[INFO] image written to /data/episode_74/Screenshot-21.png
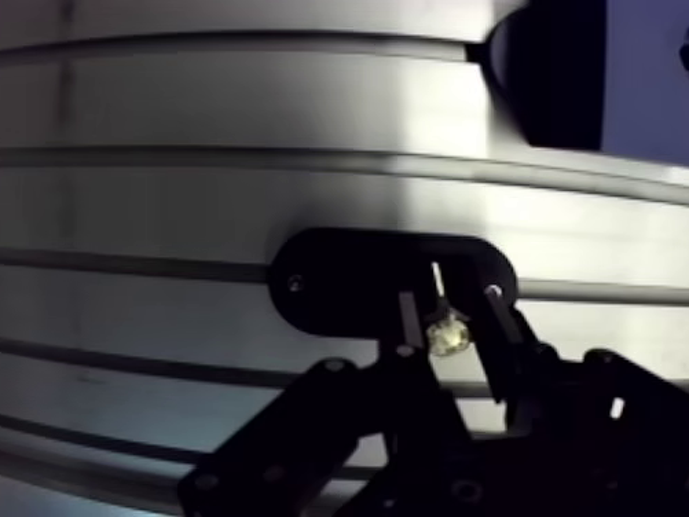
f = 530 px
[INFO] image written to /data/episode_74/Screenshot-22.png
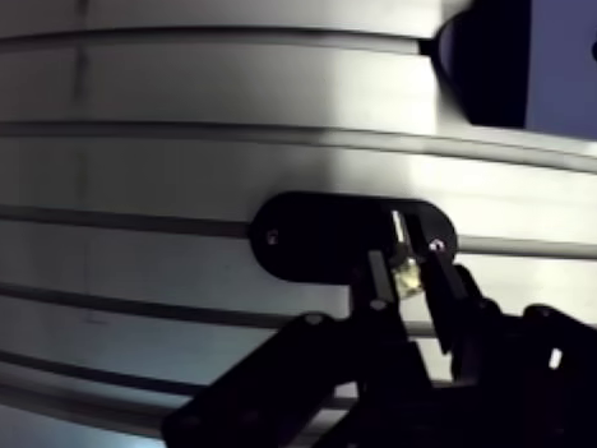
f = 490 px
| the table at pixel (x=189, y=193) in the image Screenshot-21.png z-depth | 22.0 cm. |
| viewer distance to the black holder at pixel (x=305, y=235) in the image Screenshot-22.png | 23.7 cm. |
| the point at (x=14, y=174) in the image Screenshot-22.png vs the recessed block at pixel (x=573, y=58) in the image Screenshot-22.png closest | The recessed block at pixel (x=573, y=58) in the image Screenshot-22.png. |
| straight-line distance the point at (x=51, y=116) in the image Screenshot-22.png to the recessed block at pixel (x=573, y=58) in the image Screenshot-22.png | 25.8 cm. |
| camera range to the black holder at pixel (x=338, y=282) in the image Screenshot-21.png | 21.4 cm. |
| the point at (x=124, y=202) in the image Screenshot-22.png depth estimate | 25.3 cm. |
